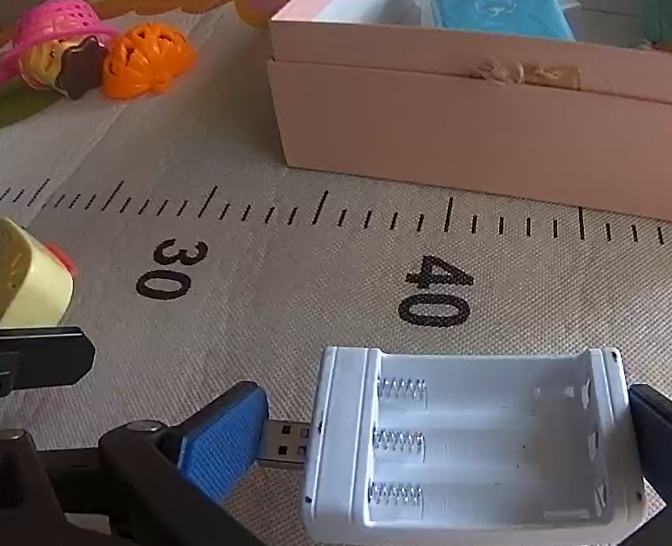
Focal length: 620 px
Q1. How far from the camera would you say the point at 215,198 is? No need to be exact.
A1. 26 cm from the camera.

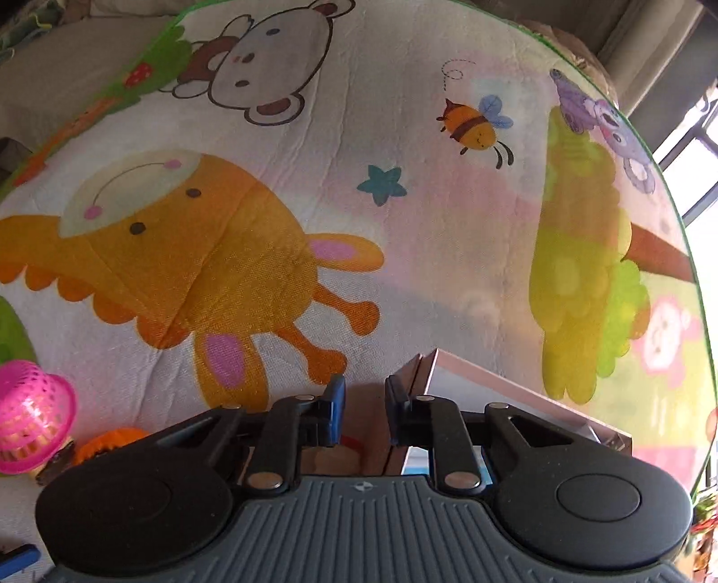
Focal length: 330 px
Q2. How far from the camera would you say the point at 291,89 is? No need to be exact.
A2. 33 cm from the camera.

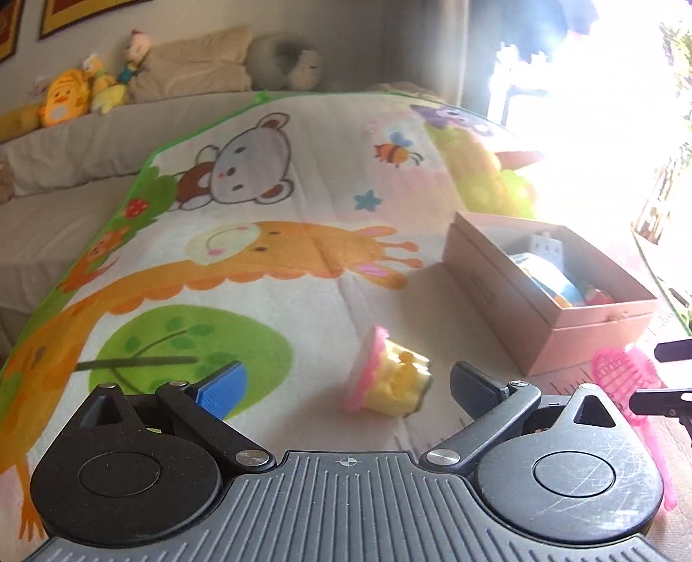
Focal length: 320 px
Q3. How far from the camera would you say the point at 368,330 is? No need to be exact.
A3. 27 cm from the camera.

